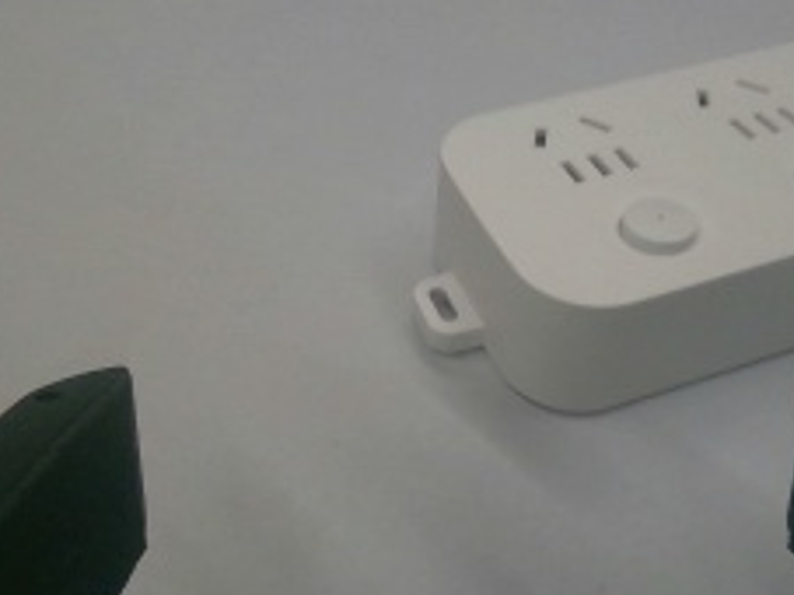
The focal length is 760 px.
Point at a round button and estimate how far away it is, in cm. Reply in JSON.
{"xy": [655, 225], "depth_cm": 14.4}
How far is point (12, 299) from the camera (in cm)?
18.8
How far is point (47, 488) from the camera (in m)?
0.071
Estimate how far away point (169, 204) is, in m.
0.211
